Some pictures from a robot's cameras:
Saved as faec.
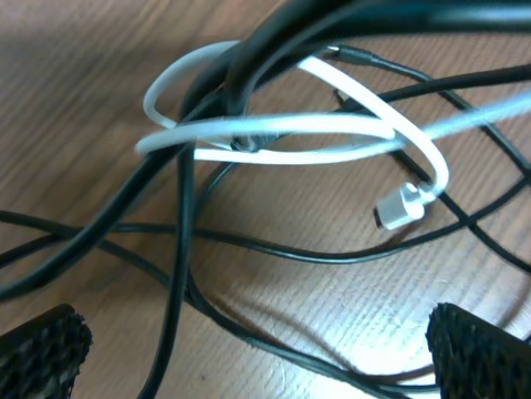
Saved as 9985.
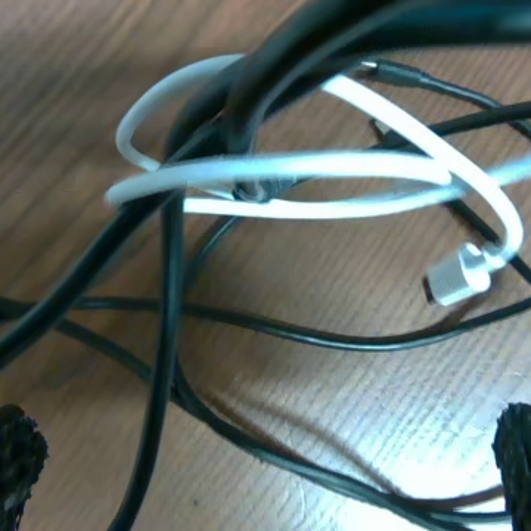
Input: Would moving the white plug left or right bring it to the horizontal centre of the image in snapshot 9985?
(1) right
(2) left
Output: (2)
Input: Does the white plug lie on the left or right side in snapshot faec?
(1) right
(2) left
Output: (1)
